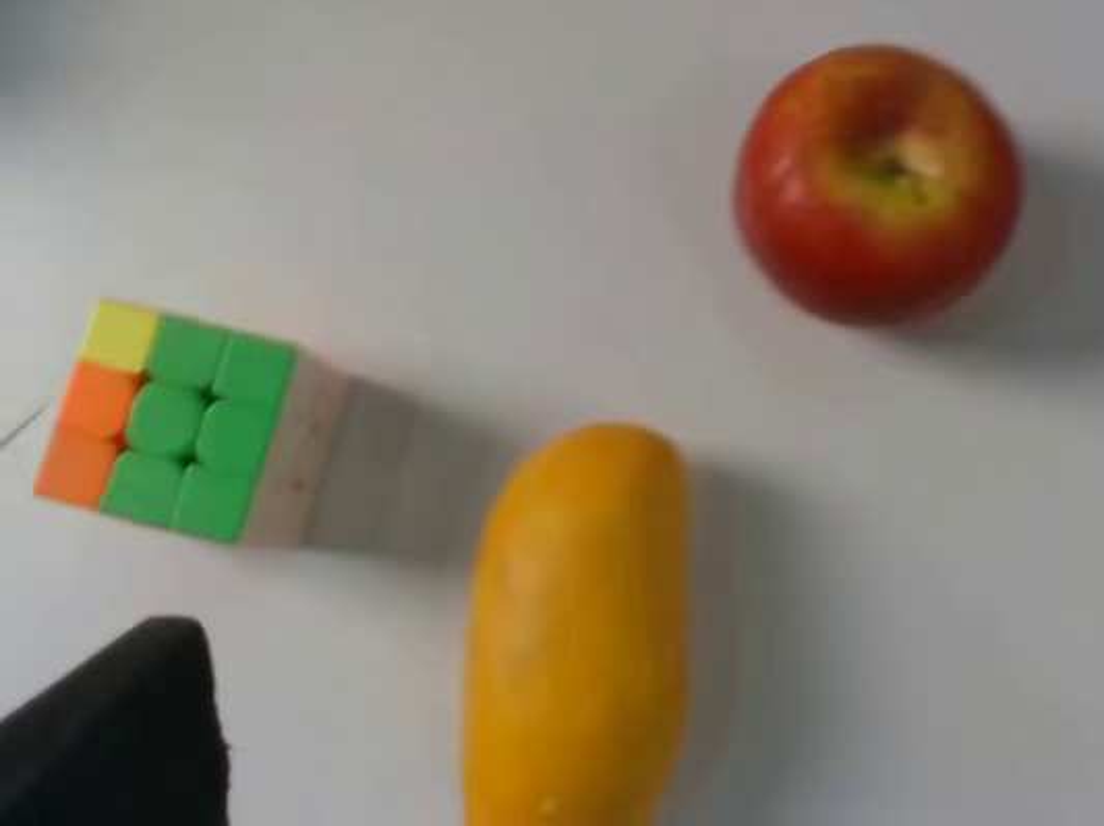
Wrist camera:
From the camera's view, does putting your hand on the right side of the cube at (195, 427) and pushing move the cube at (195, 427) toward the apple?
A) yes B) no
B
The apple would fall on which page of a book spread, right or left, if the image is printed mirrored?
A) right B) left
B
If you cropped rows off the bottom of the photo one at a time, which of the cube at (195, 427) or the apple would disappear first?
A) the apple B) the cube
B
Cropping in from just one edge, from which edge, top or bottom, would the cube at (195, 427) survive longer than the apple?
A) top B) bottom
A
